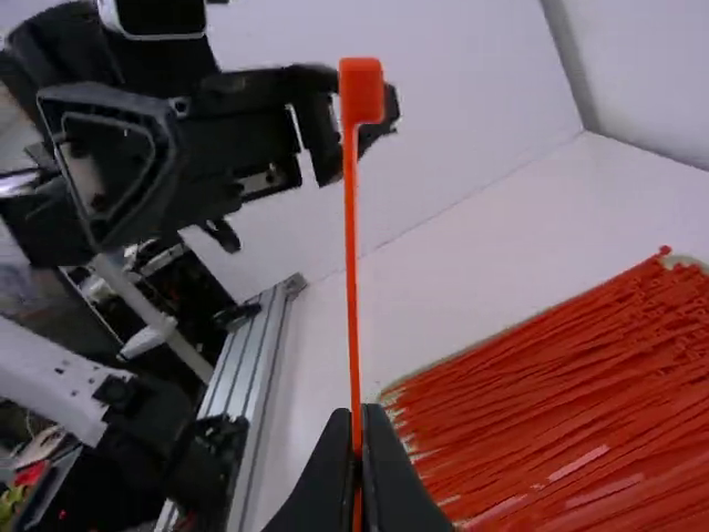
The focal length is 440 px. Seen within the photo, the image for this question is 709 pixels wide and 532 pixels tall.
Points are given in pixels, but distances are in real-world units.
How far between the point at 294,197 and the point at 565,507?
66.6 cm

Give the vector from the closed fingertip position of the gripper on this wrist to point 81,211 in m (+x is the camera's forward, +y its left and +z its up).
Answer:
(0.078, 0.111, 0.059)

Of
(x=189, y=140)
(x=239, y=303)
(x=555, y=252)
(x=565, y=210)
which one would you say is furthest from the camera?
(x=239, y=303)

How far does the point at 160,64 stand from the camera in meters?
0.208

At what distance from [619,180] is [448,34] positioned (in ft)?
1.188

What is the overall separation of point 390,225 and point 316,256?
0.164 meters

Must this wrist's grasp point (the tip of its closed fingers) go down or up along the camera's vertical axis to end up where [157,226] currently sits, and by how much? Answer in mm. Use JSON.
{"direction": "up", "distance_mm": 53}

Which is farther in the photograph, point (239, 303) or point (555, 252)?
point (239, 303)

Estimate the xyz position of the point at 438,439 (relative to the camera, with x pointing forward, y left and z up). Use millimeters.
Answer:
(437, -83, -170)

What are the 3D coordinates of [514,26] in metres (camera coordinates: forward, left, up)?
(0.722, -0.266, 0.411)

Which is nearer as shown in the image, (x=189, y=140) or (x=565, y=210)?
(x=189, y=140)

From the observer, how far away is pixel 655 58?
22.33 inches

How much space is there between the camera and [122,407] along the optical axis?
41.5 cm

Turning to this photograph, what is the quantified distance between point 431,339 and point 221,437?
29.8 centimetres

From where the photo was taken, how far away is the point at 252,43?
714 millimetres

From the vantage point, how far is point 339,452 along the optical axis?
0.233 ft

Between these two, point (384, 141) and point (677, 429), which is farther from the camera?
point (384, 141)

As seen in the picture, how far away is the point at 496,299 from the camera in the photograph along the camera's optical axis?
0.564 metres

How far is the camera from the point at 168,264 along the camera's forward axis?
71.07 inches

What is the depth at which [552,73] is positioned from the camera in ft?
2.485

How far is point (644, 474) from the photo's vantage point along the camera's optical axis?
0.311 m

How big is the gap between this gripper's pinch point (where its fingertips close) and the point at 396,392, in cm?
44.8

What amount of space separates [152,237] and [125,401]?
0.999ft

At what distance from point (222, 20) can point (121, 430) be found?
0.627 m

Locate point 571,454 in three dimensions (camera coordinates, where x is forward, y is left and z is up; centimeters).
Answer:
(34.9, -17.4, -14.9)

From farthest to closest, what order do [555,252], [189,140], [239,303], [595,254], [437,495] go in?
[239,303], [555,252], [595,254], [437,495], [189,140]

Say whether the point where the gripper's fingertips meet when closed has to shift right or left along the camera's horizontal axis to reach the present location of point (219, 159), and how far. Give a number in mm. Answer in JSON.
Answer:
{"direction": "left", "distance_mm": 70}
